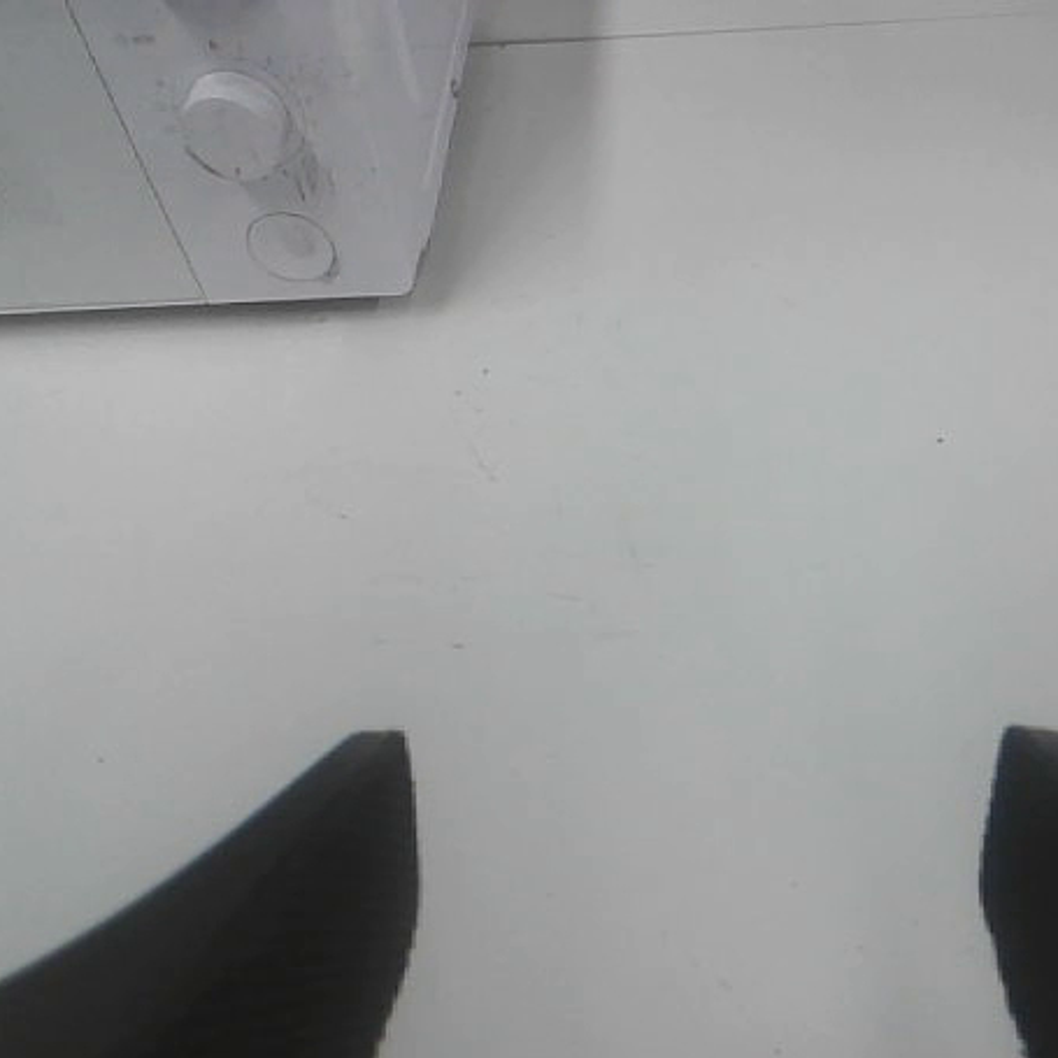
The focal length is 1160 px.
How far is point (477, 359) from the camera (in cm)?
52.2
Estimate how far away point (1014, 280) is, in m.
0.540
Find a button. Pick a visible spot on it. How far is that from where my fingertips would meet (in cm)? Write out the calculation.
Where the fingertips would meet: at (697, 816), depth ~ 12.0 cm
Button: at (289, 245), depth ~ 50.0 cm
Ahead = object depth - fingertip depth = 50.0 - 12.0 = 38.0 cm
Right of the fingertips ~ -17.4 cm
Down from the fingertips ~ -14.6 cm
Distance = sqrt(ahead**2 + right**2 + down**2) = sqrt(38.0**2 + (-17.4)**2 + (-14.6)**2) = 44.3 cm
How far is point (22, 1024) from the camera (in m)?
0.068
